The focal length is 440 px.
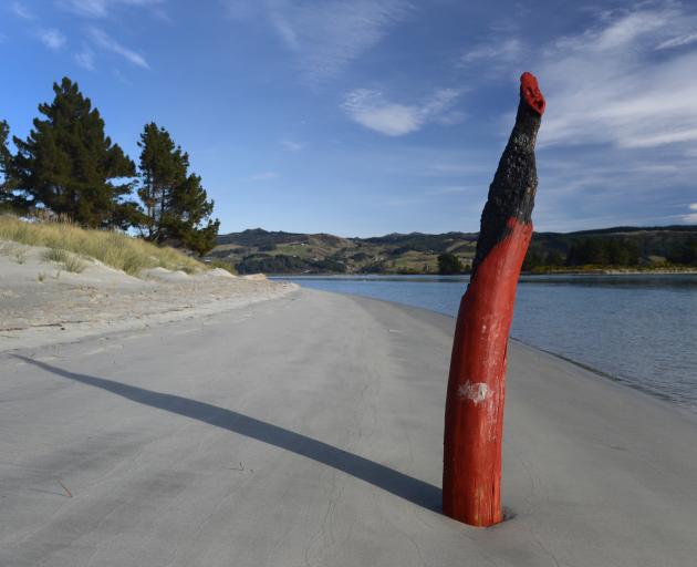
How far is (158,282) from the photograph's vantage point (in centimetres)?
1477

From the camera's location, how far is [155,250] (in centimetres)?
2259

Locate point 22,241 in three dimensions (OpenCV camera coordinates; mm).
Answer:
(-8978, -1143, 12109)

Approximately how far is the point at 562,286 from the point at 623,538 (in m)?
34.6

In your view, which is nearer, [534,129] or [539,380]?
[534,129]

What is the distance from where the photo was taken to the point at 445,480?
1838 mm

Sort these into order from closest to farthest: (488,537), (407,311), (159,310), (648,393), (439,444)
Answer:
(488,537) < (439,444) < (648,393) < (159,310) < (407,311)

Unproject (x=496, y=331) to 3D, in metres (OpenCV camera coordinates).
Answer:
(0.59, 0.19, 1.75)

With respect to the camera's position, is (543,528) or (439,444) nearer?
(543,528)

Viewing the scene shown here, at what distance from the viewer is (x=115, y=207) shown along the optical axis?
90.1 feet

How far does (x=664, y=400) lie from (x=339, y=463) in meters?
4.04

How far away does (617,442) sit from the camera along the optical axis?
3.01 m

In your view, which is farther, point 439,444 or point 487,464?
point 439,444

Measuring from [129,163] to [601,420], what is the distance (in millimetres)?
31645

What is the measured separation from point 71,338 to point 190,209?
1164 inches

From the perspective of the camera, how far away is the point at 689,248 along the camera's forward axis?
2756 inches

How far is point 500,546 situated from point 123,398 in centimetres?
259

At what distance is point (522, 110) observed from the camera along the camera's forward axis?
1800 millimetres

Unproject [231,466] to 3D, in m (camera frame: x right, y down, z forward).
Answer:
(-0.57, 0.89, 2.13)

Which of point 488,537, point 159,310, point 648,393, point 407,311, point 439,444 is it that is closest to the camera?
point 488,537

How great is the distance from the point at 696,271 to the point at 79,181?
263 feet

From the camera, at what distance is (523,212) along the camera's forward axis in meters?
1.79

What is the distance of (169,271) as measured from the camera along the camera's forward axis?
1867 centimetres
